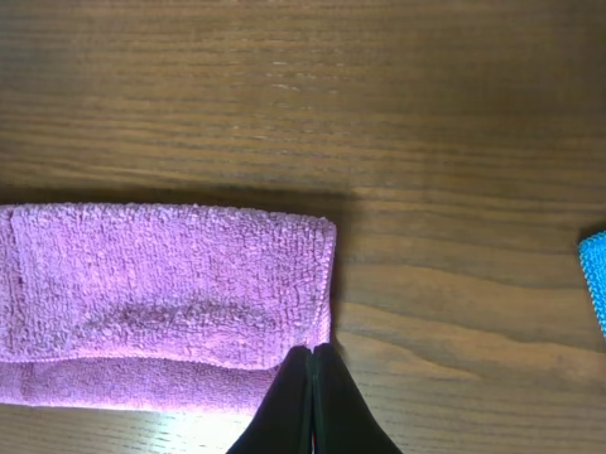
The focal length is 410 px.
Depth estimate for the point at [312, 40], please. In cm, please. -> It's 21.3 centimeters away.
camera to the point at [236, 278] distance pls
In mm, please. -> Roughly 194 millimeters from the viewpoint.
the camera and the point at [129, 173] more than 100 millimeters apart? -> Yes
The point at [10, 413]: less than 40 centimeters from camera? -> Yes
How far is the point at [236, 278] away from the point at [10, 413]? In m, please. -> Roughly 0.162 meters in a straight line.
